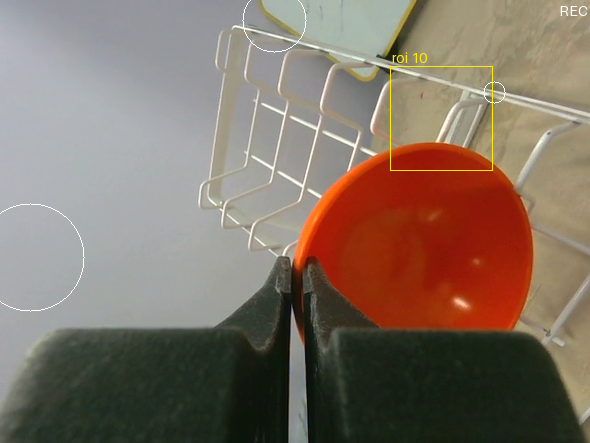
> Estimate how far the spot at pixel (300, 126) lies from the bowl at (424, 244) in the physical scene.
441 mm.
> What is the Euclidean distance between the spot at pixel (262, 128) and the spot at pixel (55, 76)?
307 mm.
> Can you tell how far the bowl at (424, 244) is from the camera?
171 mm.
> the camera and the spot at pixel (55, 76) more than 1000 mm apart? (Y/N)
N.
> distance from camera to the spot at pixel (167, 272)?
574 mm.
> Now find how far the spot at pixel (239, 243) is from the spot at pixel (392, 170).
466 mm.
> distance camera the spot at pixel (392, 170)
143 mm.
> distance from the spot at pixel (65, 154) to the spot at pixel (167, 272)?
230 mm.
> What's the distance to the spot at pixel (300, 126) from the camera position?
575 mm.
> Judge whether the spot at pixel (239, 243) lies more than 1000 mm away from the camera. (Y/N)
N.
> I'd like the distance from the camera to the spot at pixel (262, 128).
568 mm.
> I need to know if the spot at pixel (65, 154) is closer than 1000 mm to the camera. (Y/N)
Y.
